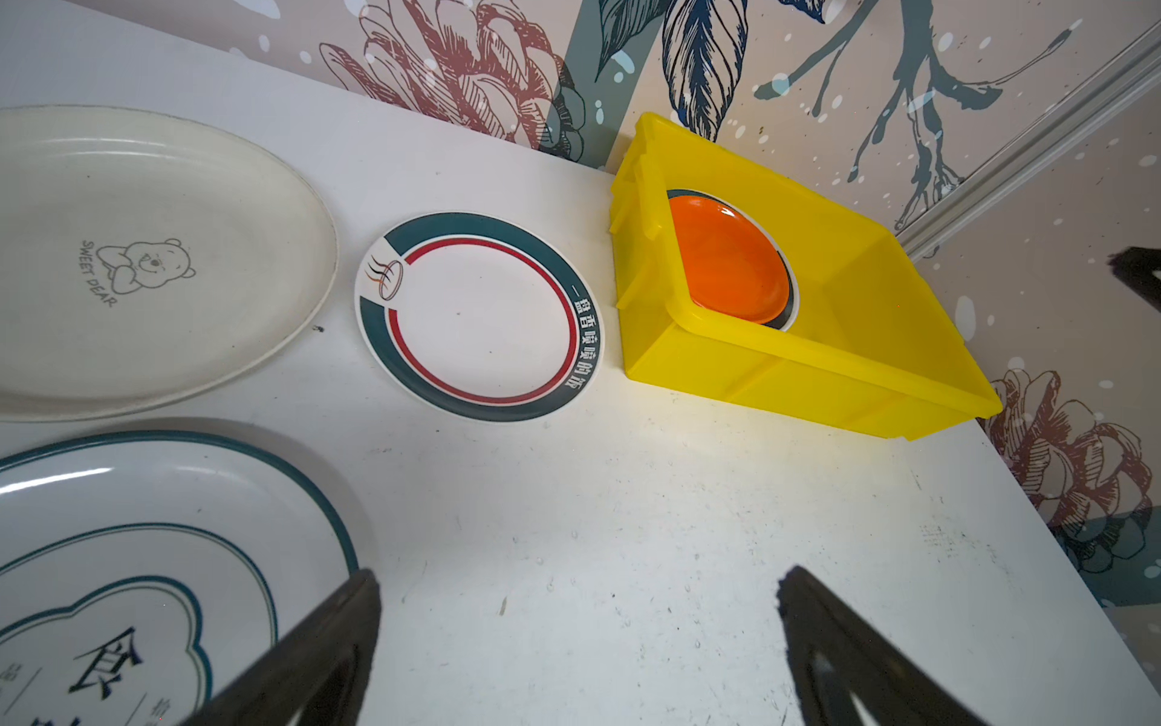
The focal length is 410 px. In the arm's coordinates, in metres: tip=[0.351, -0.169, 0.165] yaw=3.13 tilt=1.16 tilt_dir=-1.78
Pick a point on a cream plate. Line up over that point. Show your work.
Cream plate: at (171, 245)
Spot straight below the gripper: (452, 645)
Gap right in the picture ~ -0.199 m
Gap up in the picture ~ 0.185 m
Picture right, in the arm's axes = (cos(yaw), sin(yaw)) = (cos(3.13), sin(3.13)) = (-1.000, 0.012)
Picture up, in the arm's axes = (-sin(yaw), cos(yaw)) = (-0.012, -1.000)
Move = gap right * picture right + gap up * picture up = -0.199 * (-1.000, 0.012) + 0.185 * (-0.012, -1.000) = (0.197, -0.187) m
Target = tip + move = (0.351, -0.169) + (0.197, -0.187) = (0.548, -0.356) m
Distance to move = sqrt(0.197**2 + (-0.187)**2) = 0.272 m
Already lined up (within 0.02 m)? 0.272 >= 0.02, so no
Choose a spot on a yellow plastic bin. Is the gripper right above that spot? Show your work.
Yellow plastic bin: at (868, 366)
Spot straight below the gripper: (452, 645)
Gap right in the picture ~ 0.267 m
Gap up in the picture ~ 0.162 m
Picture right, in the arm's axes = (cos(yaw), sin(yaw)) = (cos(3.13), sin(3.13)) = (-1.000, 0.012)
Picture up, in the arm's axes = (-sin(yaw), cos(yaw)) = (-0.012, -1.000)
Move = gap right * picture right + gap up * picture up = 0.267 * (-1.000, 0.012) + 0.162 * (-0.012, -1.000) = (-0.269, -0.159) m
Target = tip + move = (0.351, -0.169) + (-0.269, -0.159) = (0.082, -0.328) m
Distance to move = sqrt((-0.269)**2 + (-0.159)**2) = 0.312 m
Lined up (within 0.02 m)? 0.312 >= 0.02, so no
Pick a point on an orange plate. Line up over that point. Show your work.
Orange plate: at (735, 270)
Spot straight below the gripper: (452, 645)
Gap right in the picture ~ 0.220 m
Gap up in the picture ~ 0.292 m
Picture right, in the arm's axes = (cos(yaw), sin(yaw)) = (cos(3.13), sin(3.13)) = (-1.000, 0.012)
Picture up, in the arm's axes = (-sin(yaw), cos(yaw)) = (-0.012, -1.000)
Move = gap right * picture right + gap up * picture up = 0.220 * (-1.000, 0.012) + 0.292 * (-0.012, -1.000) = (-0.224, -0.289) m
Target = tip + move = (0.351, -0.169) + (-0.224, -0.289) = (0.127, -0.458) m
Distance to move = sqrt((-0.224)**2 + (-0.289)**2) = 0.366 m
Already lined up (within 0.02 m)? 0.366 >= 0.02, so no
